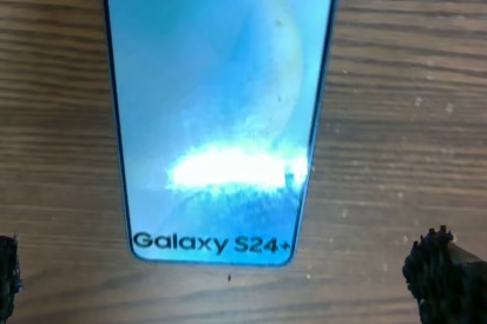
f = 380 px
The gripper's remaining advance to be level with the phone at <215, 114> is 5.4 centimetres.
